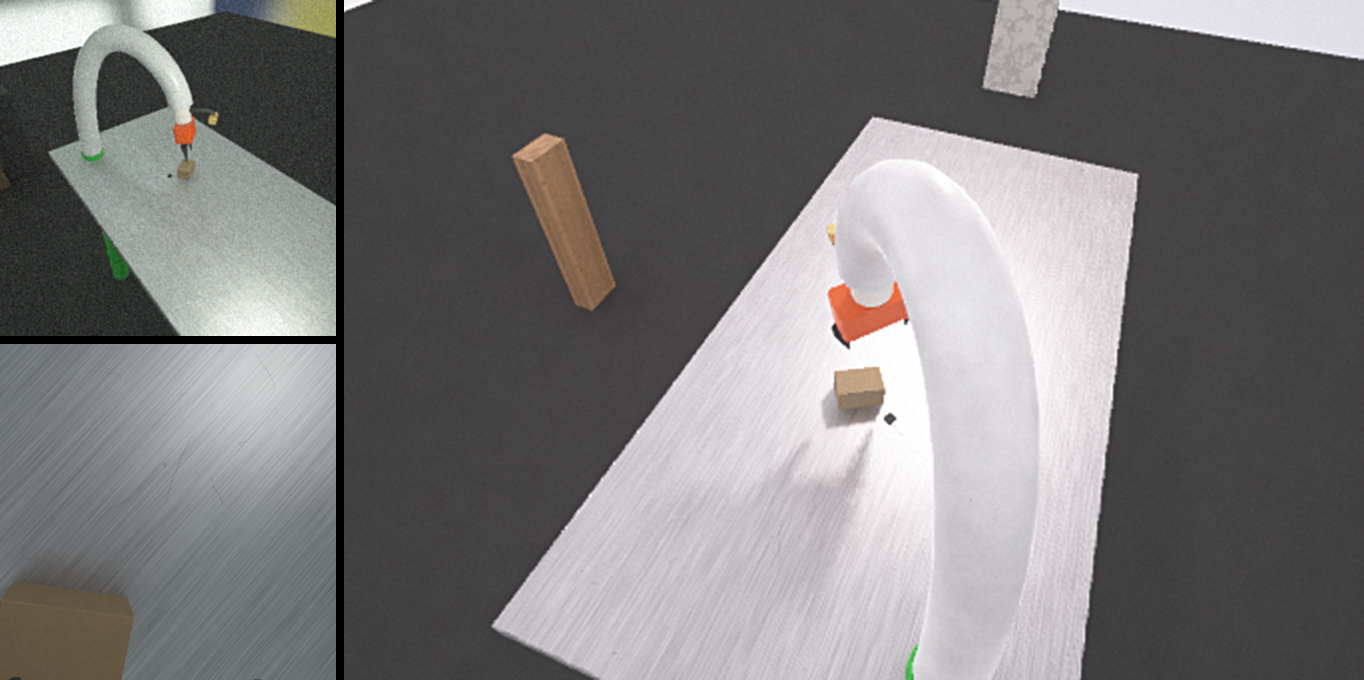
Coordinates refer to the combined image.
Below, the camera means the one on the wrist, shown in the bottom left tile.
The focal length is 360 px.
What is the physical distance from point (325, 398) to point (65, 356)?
0.181m

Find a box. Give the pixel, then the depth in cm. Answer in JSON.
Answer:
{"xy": [59, 634], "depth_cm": 19.6}

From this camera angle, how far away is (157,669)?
9.84 inches

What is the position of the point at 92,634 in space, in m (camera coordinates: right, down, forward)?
(-0.042, 0.068, 0.200)

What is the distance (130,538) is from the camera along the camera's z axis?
239 mm

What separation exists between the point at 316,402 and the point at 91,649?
222 mm

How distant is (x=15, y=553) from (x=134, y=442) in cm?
10.3

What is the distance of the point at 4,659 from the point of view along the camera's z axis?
7.49 inches

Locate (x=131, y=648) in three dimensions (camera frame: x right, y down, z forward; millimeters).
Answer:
(-25, 92, 245)

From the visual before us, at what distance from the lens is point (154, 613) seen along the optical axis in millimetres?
247

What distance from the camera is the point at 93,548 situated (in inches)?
9.22

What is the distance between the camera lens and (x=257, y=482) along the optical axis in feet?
0.838

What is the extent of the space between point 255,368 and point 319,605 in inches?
7.00

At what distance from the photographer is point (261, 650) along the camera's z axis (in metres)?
0.266

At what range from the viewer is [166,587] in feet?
0.810
